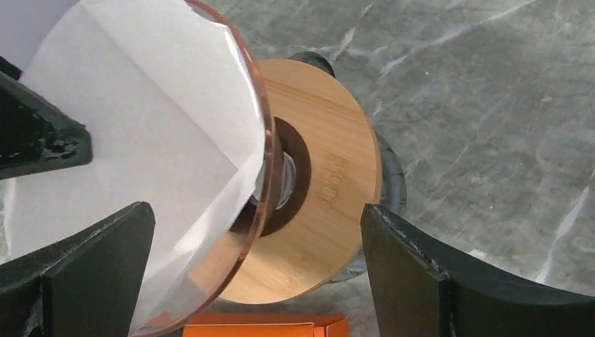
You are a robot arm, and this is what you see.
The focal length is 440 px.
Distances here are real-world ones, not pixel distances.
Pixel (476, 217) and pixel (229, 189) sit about 7.7 in from each other.
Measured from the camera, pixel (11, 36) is 16.7 in away.
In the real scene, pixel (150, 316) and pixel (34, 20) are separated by 16.9 in, point to point.
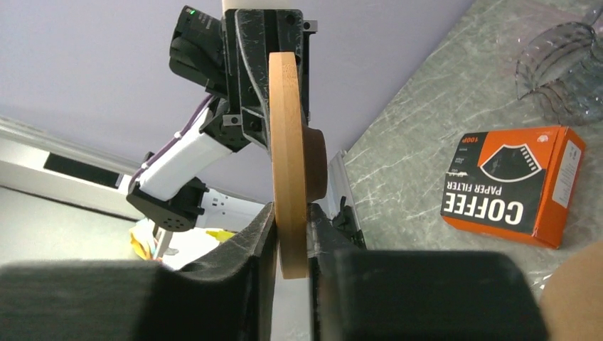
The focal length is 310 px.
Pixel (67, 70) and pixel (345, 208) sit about 27.5 in from each other.
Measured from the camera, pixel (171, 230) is 21.4 in away.
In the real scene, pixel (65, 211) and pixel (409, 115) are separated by 76.1 in, point to point.
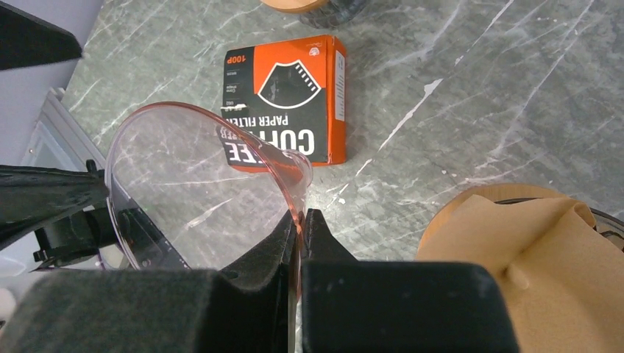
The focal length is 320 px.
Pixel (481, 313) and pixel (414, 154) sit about 13.4 in from each other.
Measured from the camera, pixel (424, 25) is 13.3 in away.
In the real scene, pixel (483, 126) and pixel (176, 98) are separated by 16.5 in, point to point.
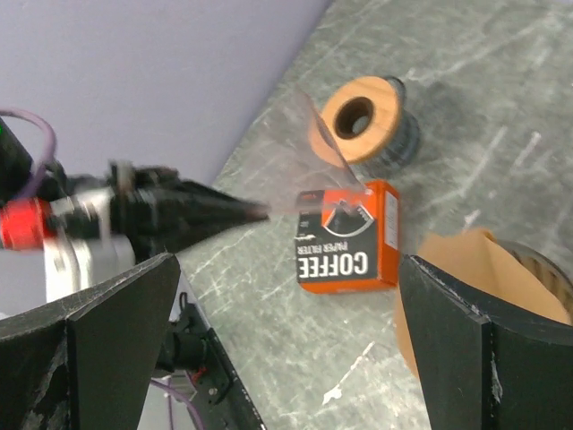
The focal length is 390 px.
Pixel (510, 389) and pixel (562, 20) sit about 22.3 in from each other.
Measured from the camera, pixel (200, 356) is 27.2 in away.
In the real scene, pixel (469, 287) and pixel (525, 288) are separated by 6.3 in, point to point.
